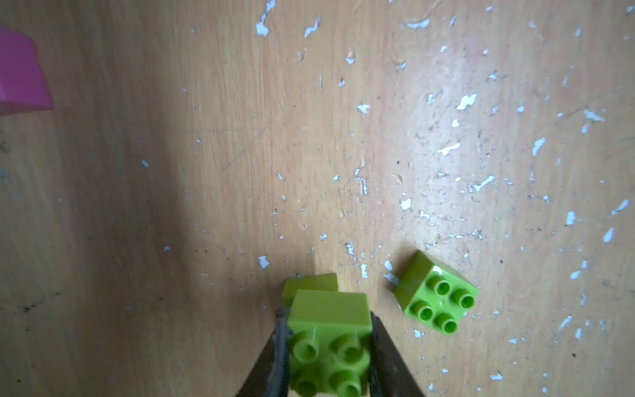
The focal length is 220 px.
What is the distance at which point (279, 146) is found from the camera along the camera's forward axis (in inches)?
4.89

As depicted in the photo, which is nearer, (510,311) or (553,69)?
(553,69)

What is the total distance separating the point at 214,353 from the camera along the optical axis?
0.477 feet

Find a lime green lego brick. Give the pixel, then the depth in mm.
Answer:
(329, 320), 79 mm

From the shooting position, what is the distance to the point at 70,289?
13.4 cm

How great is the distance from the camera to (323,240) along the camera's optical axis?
0.441 feet

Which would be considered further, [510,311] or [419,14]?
[510,311]

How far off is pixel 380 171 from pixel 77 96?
166mm

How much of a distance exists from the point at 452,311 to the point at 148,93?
199 millimetres

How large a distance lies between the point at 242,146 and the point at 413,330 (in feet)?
0.501

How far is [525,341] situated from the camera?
0.153m

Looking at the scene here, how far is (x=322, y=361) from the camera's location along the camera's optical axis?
79 mm

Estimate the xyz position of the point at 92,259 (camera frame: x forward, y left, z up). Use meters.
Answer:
(0.131, 0.138, -0.032)

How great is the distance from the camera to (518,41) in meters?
0.119

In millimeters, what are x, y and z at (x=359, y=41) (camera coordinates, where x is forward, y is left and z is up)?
(116, -18, 78)

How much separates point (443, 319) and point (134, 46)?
0.211 metres

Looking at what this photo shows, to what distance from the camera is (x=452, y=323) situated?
0.413 feet
